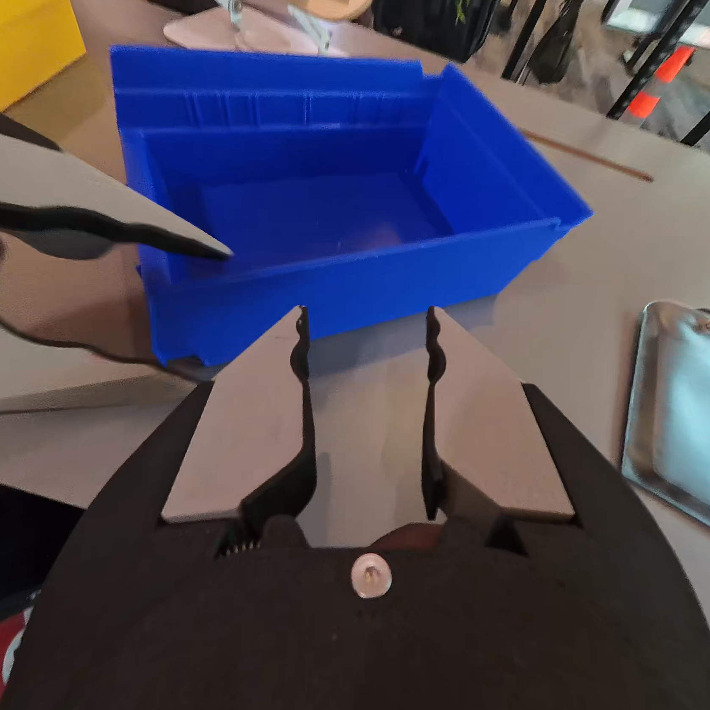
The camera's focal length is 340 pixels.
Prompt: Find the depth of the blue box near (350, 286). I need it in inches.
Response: I'd estimate 7.9 inches.

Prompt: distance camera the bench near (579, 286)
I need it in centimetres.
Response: It's 33.9 centimetres away.

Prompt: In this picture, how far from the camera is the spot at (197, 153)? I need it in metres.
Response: I'd say 0.294 metres.

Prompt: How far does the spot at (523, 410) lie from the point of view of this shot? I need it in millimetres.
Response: Approximately 83 millimetres.

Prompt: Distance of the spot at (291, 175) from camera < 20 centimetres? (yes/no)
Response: no

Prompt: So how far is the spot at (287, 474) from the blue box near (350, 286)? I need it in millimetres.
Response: Just about 147 millimetres.

